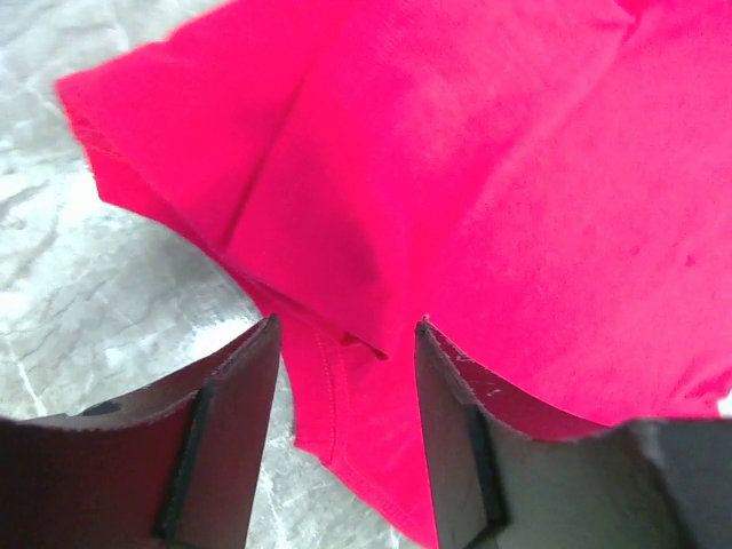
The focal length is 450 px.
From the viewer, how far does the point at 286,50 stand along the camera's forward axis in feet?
0.559

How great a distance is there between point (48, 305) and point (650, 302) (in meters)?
0.323

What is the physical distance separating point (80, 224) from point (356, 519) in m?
0.209

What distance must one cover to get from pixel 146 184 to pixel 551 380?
0.242 m

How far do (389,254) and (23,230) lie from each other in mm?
143

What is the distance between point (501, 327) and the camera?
24.8cm

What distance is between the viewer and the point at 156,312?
0.193 m

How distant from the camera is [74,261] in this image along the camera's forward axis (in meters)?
0.178

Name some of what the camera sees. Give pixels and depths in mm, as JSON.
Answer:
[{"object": "sleeve hem", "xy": [333, 400], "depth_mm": 223}]

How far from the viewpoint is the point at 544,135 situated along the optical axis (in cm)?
20.2

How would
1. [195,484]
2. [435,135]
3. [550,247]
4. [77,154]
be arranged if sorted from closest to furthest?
1. [195,484]
2. [77,154]
3. [435,135]
4. [550,247]

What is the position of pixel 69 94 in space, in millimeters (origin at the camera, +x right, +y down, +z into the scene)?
(-99, -61, 148)

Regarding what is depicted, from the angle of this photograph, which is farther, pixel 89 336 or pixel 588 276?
pixel 588 276

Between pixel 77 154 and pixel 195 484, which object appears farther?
pixel 77 154

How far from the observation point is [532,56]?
7.76 inches

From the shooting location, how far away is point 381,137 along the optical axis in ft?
0.603

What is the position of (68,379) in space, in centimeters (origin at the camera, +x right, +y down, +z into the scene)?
(-12.6, 4.3, 18.9)

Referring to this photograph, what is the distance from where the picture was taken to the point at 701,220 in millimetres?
273
